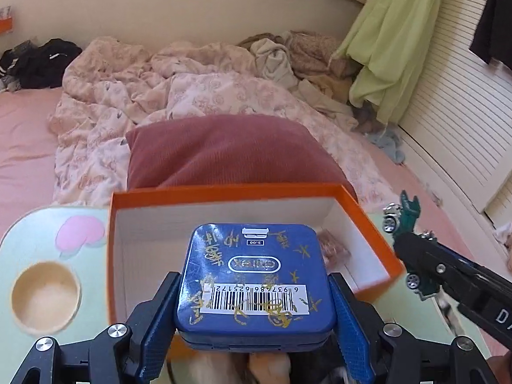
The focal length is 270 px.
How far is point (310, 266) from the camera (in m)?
0.108
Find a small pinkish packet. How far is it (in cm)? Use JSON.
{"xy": [333, 250], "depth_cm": 27.3}
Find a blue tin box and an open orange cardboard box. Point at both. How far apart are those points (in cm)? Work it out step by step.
Blue tin box: at (254, 279), depth: about 10.2 cm
Open orange cardboard box: at (236, 194), depth: about 24.5 cm
Gap in the image plane: about 4.4 cm
Depth gap = 24.5 - 10.2 = 14.3 cm
Total distance = sqrt(gap in the image plane^2 + depth gap^2) = sqrt(4.4^2 + 14.3^2) = 15.0 cm
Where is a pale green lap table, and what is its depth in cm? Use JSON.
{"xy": [37, 249], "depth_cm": 20.6}
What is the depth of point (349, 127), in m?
1.031
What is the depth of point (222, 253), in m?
0.111
